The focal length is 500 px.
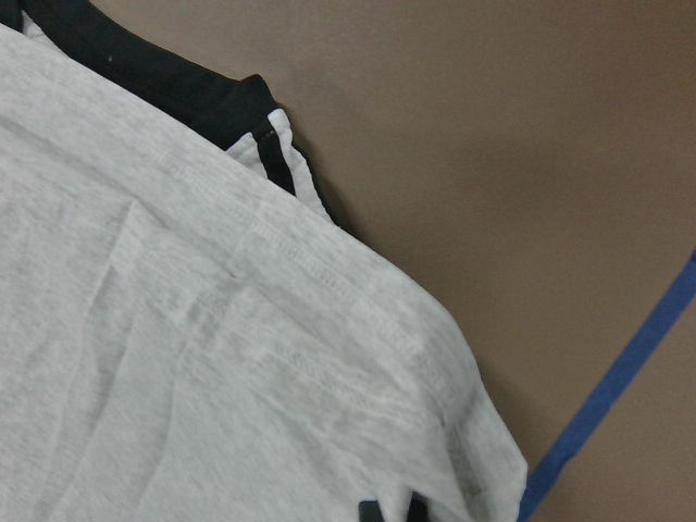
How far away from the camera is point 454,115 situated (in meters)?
0.224

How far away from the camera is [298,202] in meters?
0.209

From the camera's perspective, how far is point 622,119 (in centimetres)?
21.1

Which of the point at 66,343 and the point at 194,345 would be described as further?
the point at 66,343

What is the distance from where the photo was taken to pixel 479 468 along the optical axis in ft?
0.557

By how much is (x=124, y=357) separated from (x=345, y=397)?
11.0 cm

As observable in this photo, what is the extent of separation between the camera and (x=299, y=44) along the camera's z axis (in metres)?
0.238

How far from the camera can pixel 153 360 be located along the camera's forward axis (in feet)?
0.735

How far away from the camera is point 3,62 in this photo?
26.1cm

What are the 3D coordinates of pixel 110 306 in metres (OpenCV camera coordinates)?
(-0.109, 0.021, 0.230)

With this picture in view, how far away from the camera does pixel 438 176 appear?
226 millimetres

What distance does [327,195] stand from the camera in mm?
236

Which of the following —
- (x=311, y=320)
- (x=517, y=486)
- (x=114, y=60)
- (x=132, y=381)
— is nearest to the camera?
(x=517, y=486)

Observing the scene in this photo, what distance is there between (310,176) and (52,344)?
0.148 m

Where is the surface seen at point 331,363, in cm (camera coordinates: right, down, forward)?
(-0.7, 4.0, 19.2)

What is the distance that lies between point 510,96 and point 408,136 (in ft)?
0.154

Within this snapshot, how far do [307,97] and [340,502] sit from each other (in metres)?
0.175

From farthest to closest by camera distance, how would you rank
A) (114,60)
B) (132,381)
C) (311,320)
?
(114,60) → (132,381) → (311,320)

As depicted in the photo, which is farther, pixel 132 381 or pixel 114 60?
pixel 114 60

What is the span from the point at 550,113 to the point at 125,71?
205 millimetres

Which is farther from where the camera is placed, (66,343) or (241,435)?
(66,343)

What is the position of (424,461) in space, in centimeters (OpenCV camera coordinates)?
(2.4, 6.3, 15.8)

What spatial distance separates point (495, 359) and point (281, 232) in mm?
109
